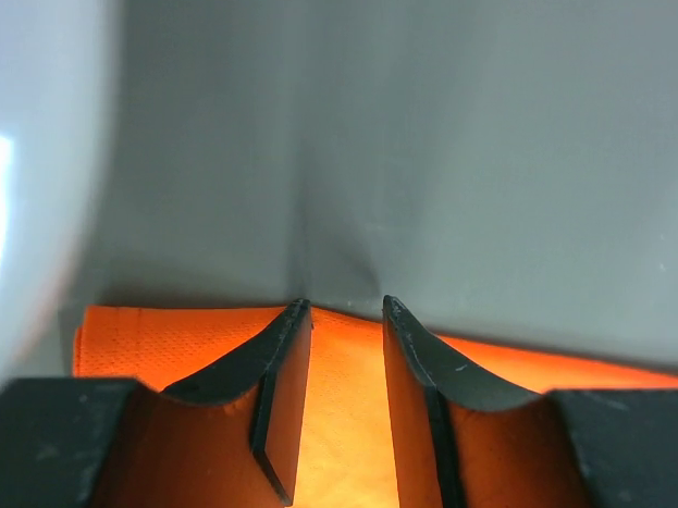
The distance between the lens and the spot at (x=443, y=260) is 6.1 in.
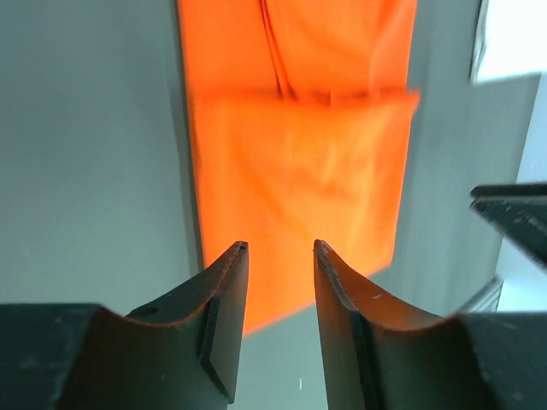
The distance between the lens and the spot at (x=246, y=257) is 5.2 in.
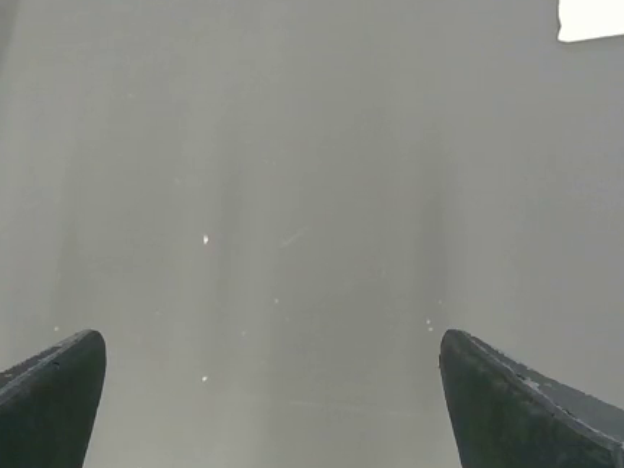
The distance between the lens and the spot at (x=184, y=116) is 18.7 in.
